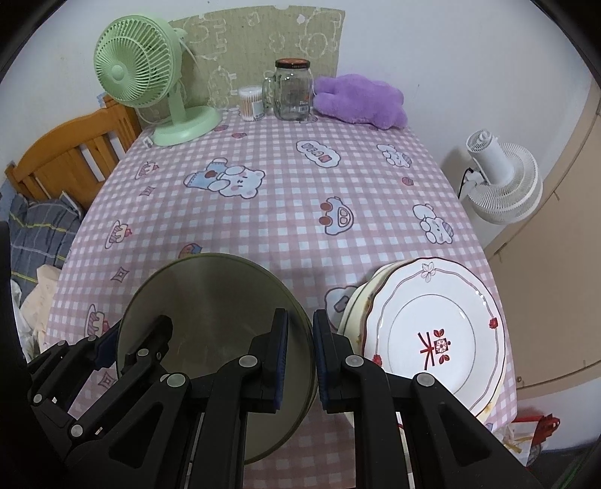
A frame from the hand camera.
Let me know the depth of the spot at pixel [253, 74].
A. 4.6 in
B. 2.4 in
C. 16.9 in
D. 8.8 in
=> C
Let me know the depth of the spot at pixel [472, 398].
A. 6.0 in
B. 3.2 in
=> A
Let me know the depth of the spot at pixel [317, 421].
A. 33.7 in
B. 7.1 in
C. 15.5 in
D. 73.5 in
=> B
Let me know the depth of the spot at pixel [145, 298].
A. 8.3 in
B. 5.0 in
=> B
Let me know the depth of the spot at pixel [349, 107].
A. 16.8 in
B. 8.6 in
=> A
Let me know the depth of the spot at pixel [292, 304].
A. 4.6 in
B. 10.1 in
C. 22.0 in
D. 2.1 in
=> A
